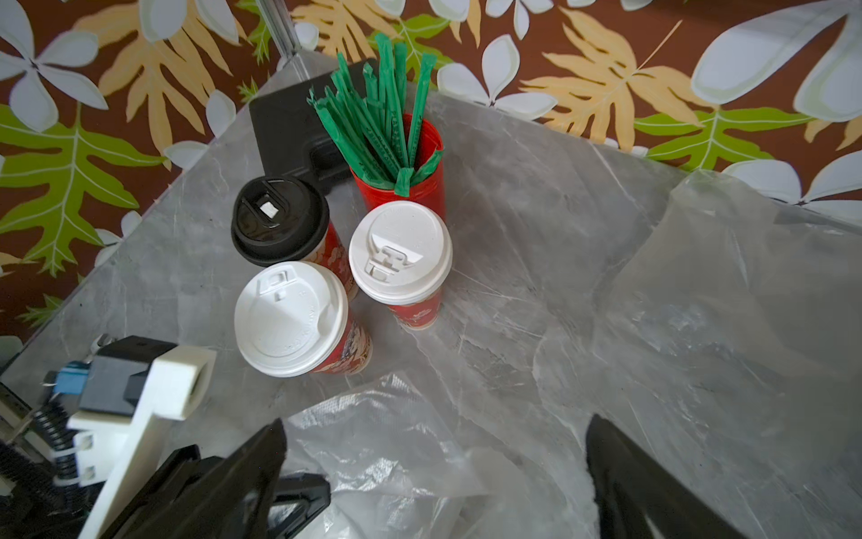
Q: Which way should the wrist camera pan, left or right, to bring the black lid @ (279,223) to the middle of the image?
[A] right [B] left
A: [B]
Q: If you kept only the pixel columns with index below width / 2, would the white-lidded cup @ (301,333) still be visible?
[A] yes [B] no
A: [A]
